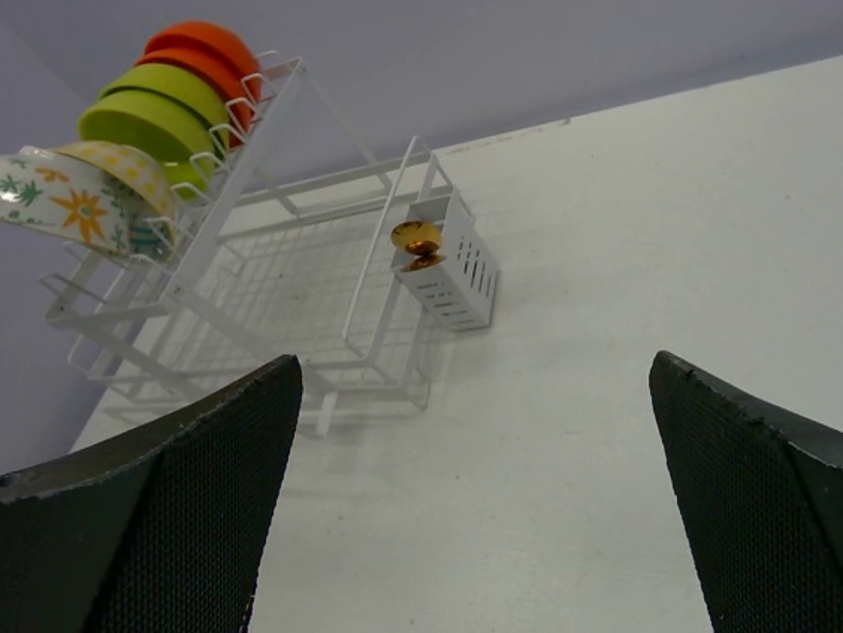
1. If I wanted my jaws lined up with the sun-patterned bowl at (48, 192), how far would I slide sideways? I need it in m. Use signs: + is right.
-0.283
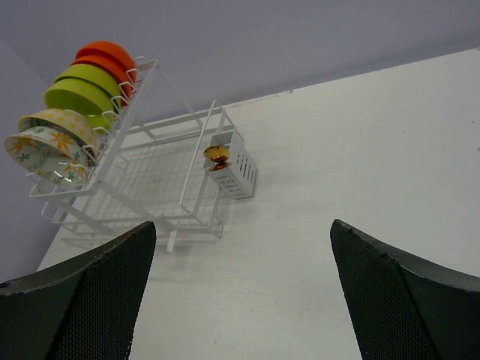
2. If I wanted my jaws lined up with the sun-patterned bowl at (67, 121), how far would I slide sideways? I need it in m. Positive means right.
-0.262
